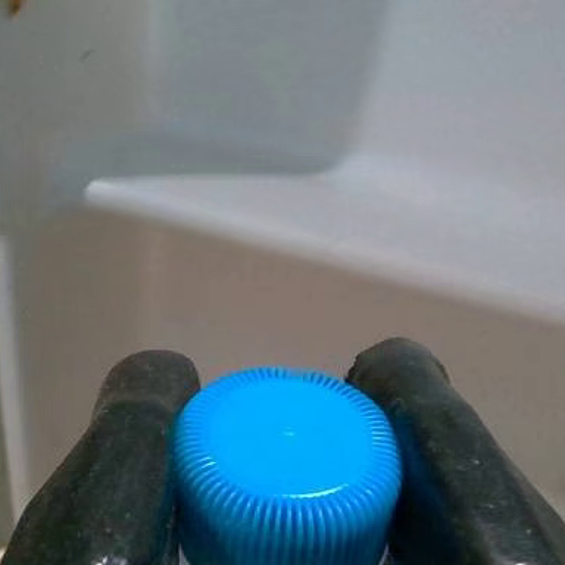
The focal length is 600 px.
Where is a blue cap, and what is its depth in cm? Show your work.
Position in the image: (284, 455)
Opposite edges: (178, 489), (399, 489)
Apparent size = 399 - 178 = 221 px
True size: about 2.6 cm
Depth = focal length * true size / apparent size = 600 * 2.6 / 221 = 7.1 cm
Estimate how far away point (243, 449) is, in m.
0.073
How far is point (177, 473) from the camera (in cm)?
7.1
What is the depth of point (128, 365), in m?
0.085
